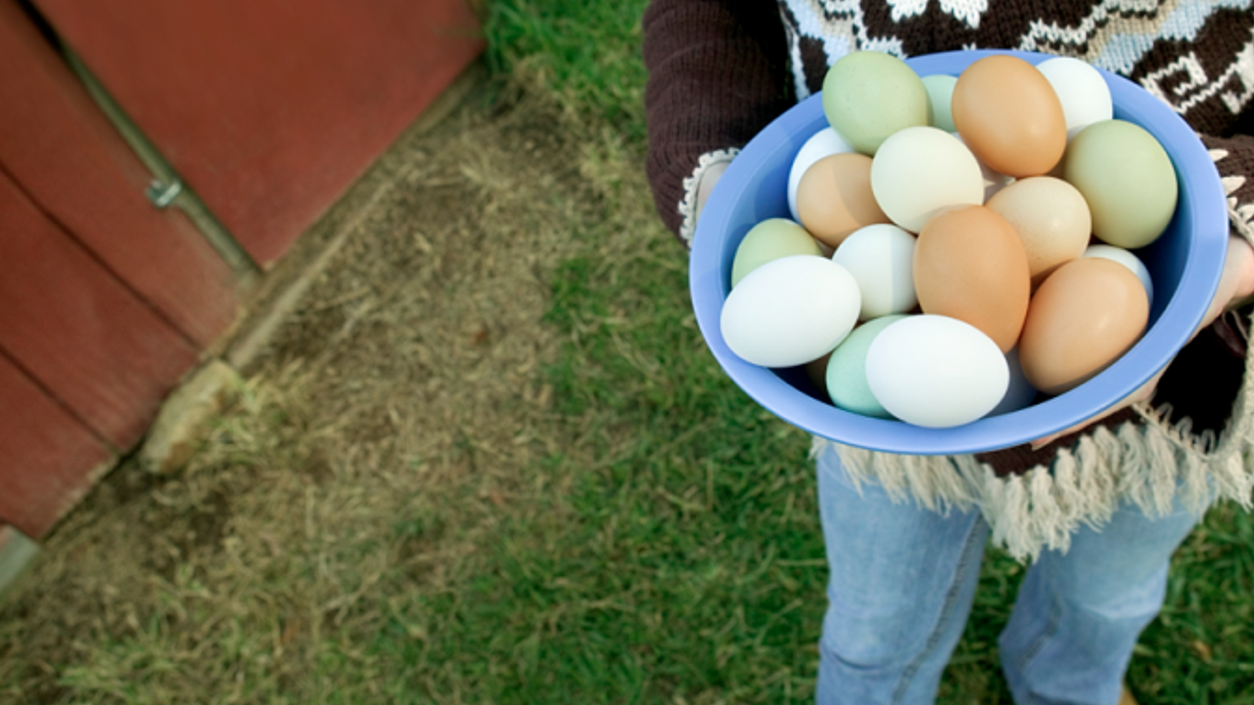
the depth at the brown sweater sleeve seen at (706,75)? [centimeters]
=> About 65.1 cm
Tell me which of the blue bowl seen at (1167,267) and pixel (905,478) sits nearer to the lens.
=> The blue bowl seen at (1167,267)
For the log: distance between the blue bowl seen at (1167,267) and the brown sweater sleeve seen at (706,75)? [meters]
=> About 0.260 m
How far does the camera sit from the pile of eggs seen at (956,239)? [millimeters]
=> About 523 mm
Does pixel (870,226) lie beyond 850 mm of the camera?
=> No
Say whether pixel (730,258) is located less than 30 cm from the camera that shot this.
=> No
